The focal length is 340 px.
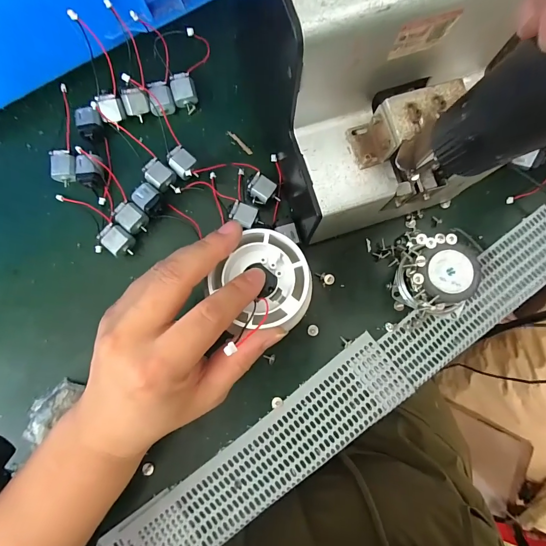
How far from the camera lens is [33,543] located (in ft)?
0.561

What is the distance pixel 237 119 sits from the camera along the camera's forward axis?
0.946 feet

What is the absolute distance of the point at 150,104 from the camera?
273mm

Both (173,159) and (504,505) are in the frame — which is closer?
(173,159)

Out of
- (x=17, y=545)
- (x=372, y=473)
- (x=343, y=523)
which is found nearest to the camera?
(x=17, y=545)

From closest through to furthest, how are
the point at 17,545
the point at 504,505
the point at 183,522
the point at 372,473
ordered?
the point at 17,545 < the point at 183,522 < the point at 372,473 < the point at 504,505

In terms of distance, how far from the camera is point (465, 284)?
9.28 inches

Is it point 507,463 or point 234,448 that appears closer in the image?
point 234,448

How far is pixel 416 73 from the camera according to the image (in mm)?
190

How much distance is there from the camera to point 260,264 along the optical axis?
193mm

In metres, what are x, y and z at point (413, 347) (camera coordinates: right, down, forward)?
(0.107, 0.057, 0.257)

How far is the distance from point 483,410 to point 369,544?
653 mm

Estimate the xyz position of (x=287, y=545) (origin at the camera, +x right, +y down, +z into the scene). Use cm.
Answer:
(1.1, 21.9, 27.1)

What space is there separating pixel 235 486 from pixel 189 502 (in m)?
0.034

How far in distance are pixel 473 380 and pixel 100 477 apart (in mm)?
835

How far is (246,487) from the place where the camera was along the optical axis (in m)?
0.242

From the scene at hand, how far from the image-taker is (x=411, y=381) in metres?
0.251

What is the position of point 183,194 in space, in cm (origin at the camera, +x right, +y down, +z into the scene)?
(-7.4, -6.5, 27.8)

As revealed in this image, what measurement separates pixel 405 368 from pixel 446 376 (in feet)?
2.356

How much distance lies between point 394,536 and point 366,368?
13.8 centimetres

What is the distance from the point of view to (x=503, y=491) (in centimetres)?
79.3

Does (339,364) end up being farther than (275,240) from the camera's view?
Yes

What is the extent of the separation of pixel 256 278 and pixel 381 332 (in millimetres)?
130
